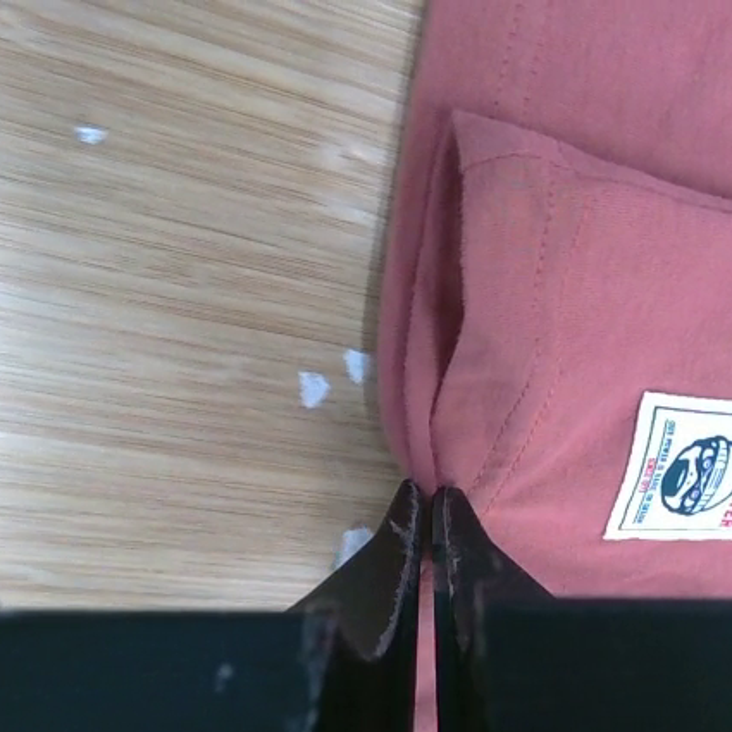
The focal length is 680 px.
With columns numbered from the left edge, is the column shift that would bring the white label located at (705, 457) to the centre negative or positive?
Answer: negative
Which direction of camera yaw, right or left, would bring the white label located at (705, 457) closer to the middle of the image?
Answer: right
